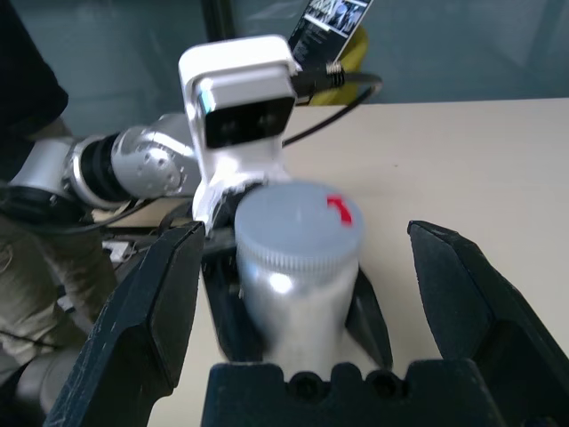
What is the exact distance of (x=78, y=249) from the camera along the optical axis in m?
0.708

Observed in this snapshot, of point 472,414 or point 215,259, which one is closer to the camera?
point 472,414

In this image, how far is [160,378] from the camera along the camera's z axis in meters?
0.082

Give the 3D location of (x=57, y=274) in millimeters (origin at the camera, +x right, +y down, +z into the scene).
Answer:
(-465, 128, 730)

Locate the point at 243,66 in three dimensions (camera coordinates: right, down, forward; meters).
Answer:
(-0.018, -0.072, 0.172)

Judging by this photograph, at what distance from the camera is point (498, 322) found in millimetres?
76

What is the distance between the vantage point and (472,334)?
84 millimetres

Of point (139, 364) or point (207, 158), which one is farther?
point (207, 158)

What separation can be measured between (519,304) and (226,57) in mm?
158

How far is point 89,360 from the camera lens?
6.6 cm

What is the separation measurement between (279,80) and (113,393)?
0.152 meters

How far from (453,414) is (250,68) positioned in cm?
16.3

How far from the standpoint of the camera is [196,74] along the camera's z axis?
170 millimetres

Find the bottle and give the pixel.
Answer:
[299, 266]

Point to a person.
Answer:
[28, 84]

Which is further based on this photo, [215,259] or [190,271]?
[215,259]

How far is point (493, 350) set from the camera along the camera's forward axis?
0.080 metres

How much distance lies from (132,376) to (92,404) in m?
0.014

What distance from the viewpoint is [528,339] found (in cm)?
7.2
